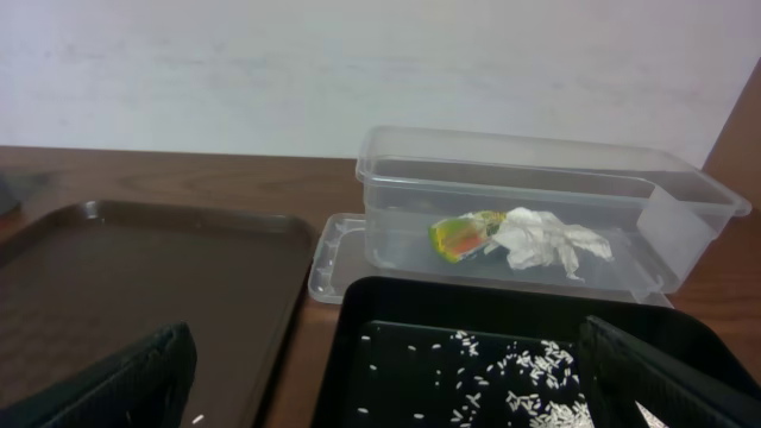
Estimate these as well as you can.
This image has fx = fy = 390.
### Does the black tray at 402,313 lie left or right of the jaws?
right

### If the hand keeps moving straight where it points, how far until the fingertips are level with the black tray at 402,313, in cm?
18.3 centimetres

